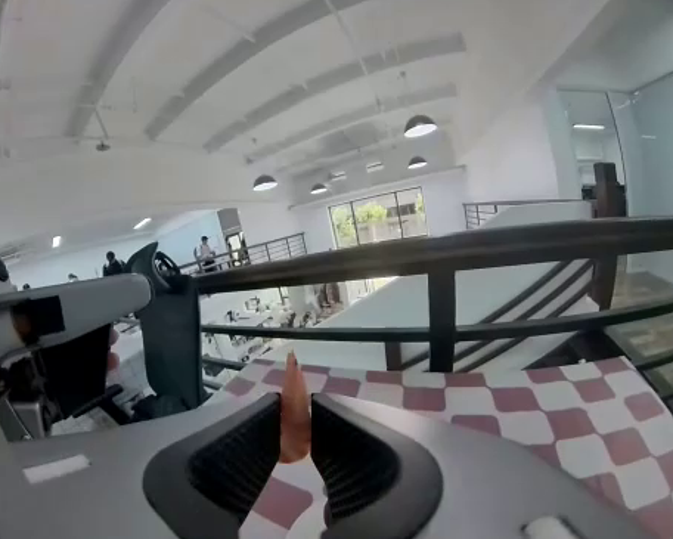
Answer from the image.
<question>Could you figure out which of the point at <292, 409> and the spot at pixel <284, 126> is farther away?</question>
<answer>the spot at pixel <284, 126></answer>
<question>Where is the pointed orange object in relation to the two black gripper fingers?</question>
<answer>Between them</answer>
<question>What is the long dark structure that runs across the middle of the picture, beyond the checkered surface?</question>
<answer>A railing</answer>
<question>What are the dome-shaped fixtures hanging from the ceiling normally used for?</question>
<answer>Lighting the room</answer>
